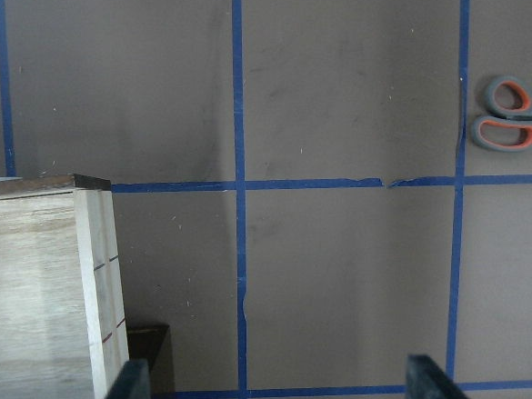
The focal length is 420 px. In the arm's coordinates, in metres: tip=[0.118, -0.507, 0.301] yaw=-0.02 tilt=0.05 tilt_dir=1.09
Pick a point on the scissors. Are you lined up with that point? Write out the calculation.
Scissors: pixel (516, 118)
Spot straight below the gripper: (249, 250)
Offset right in the picture ~ 0.285 m
Offset up in the picture ~ 0.137 m
Picture right, in the arm's axes = (cos(yaw), sin(yaw)) = (cos(-0.02), sin(-0.02)) = (1.000, -0.020)
Picture up, in the arm's axes = (-sin(yaw), cos(yaw)) = (0.020, 1.000)
Move = offset right * picture right + offset up * picture up = 0.285 * (1.000, -0.020) + 0.137 * (0.020, 1.000) = (0.288, 0.131) m
Target = tip + move = (0.118, -0.507) + (0.288, 0.131) = (0.406, -0.376) m
Length of the move = sqrt(0.288**2 + 0.131**2) = 0.316 m
Lined up (within 0.02 m)? 0.316 >= 0.02, so no
